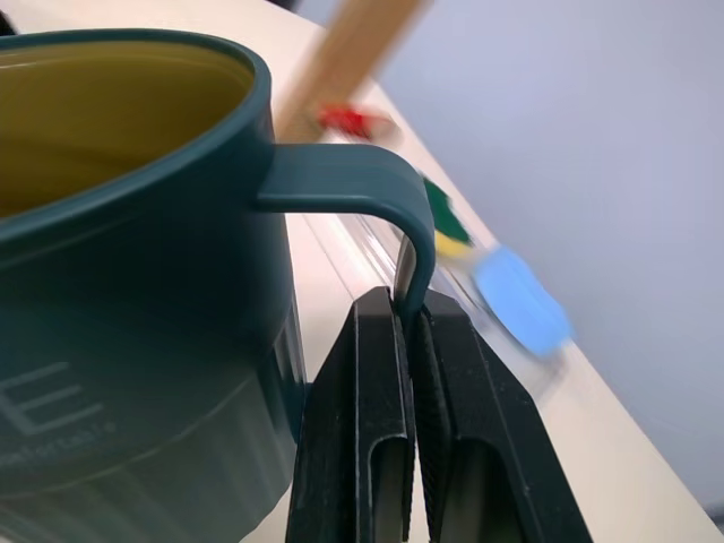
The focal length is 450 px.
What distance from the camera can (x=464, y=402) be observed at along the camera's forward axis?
6.3cm

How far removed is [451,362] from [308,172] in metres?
0.038

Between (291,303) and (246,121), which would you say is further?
(291,303)

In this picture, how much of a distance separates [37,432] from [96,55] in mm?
76

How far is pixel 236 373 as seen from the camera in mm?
80

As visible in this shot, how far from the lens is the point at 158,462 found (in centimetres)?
8.1

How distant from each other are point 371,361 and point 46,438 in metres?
0.051

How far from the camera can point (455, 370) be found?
6.7cm

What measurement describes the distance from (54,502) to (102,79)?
3.33 inches

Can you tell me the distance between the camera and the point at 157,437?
7.7 cm

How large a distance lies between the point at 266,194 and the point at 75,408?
4.3cm

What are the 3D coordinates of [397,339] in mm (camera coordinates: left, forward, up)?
(-7, 74, -11)

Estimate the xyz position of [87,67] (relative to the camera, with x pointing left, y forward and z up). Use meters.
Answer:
(0.058, 0.095, 0.044)

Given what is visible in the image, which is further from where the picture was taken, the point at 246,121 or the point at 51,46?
the point at 51,46

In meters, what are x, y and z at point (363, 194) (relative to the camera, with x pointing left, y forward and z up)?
(-0.001, 0.069, 0.012)

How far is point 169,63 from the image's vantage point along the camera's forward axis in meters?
0.094

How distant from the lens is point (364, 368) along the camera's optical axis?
0.066 metres

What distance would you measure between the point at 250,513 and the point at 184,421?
0.047 metres

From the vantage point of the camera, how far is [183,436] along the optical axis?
80mm

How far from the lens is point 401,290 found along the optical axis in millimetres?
82

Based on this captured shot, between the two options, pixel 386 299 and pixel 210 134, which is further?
pixel 386 299
